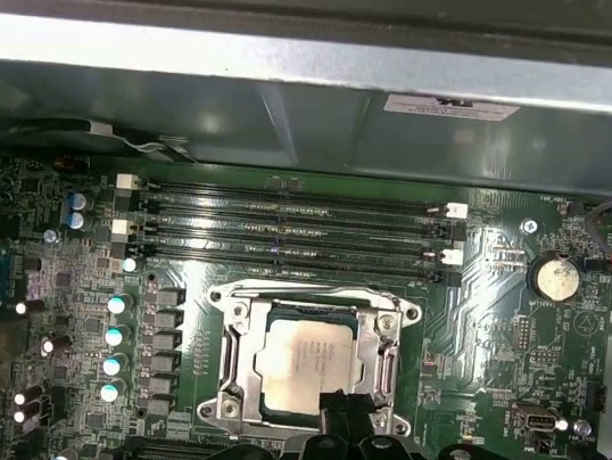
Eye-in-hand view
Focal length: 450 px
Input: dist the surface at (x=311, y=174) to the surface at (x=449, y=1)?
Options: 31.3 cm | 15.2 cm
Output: 15.2 cm
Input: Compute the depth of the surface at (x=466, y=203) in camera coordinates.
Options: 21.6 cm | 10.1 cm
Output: 21.6 cm
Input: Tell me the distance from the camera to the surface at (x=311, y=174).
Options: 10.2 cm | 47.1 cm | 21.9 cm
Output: 21.9 cm
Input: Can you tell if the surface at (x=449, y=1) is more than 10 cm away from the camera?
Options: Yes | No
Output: No
